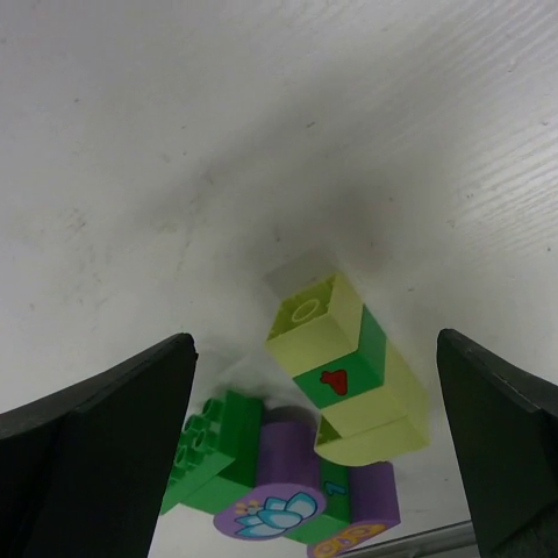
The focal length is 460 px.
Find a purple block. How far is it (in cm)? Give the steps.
Pixel: (286, 499)
Edges: (256, 474), (323, 509)
Size in pixels = √((323 - 256)² + (509 - 474)²) = 76 px
Physical size ≈ 3.6 cm
Distance from the camera = focal length · physical size / size in pixels = 460 · 3.6 / 76 = 21.8 cm
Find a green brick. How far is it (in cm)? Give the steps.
Pixel: (364, 365)
Edges: (315, 405), (384, 334)
Size in pixels = √((384 - 315)² + (405 - 334)²) = 99 px
Physical size ≈ 4.1 cm
Distance from the camera = focal length · physical size / size in pixels = 460 · 4.1 / 99 = 19.1 cm
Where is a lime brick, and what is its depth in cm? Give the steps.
Pixel: (314, 330)
Edges: (268, 350), (362, 303)
Size in pixels = √((362 - 268)² + (350 - 303)²) = 105 px
Physical size ≈ 4.2 cm
Distance from the camera = focal length · physical size / size in pixels = 460 · 4.2 / 105 = 18.4 cm
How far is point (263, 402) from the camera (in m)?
0.23
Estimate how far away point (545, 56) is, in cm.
14.4
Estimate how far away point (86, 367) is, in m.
0.24
